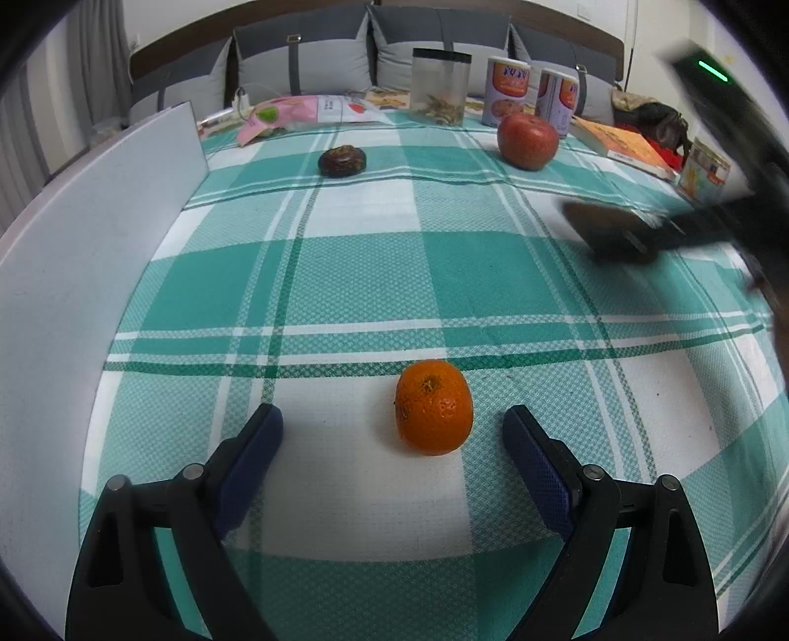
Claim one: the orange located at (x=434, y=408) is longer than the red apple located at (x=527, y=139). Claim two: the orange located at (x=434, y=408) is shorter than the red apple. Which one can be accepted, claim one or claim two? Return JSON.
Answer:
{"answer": "claim two"}
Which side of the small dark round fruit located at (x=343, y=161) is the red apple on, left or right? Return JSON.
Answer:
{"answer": "right"}
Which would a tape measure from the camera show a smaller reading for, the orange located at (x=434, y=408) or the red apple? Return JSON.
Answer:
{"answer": "the orange"}
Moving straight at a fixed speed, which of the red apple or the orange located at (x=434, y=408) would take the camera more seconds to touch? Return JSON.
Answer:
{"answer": "the red apple"}
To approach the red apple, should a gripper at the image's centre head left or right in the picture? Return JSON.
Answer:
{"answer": "right"}
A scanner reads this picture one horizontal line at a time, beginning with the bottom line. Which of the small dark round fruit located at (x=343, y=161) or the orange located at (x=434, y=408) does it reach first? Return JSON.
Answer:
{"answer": "the orange"}
